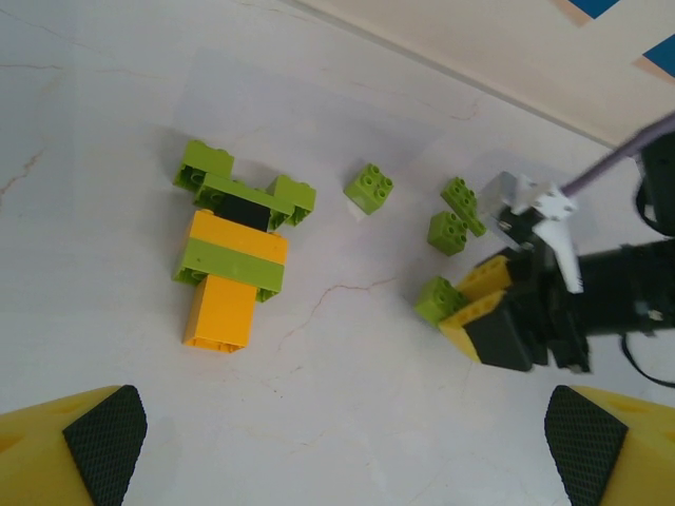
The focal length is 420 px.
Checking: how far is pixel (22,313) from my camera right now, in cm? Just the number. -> 21.8
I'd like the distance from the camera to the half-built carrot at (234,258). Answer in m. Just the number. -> 0.254
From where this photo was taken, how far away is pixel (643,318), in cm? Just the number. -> 24.8
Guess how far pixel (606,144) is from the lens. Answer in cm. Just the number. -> 77.1
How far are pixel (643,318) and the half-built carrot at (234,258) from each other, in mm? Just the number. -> 251
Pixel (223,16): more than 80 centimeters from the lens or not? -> no
